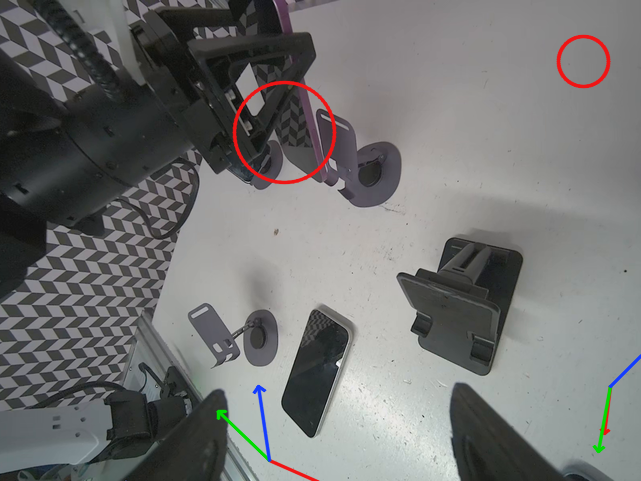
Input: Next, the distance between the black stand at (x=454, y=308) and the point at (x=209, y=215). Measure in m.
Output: 0.538
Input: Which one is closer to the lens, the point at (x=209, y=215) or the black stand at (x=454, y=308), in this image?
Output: black stand at (x=454, y=308)
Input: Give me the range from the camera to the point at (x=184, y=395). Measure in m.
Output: 0.510
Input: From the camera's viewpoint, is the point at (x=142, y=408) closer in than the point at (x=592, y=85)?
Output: No.
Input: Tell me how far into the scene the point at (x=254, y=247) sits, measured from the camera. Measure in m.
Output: 0.479
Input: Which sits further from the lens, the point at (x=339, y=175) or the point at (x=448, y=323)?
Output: point at (x=339, y=175)
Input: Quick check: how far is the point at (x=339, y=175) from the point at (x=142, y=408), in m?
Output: 0.480
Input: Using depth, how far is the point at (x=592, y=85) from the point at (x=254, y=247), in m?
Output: 0.457
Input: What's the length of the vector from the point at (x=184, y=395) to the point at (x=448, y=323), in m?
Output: 0.517
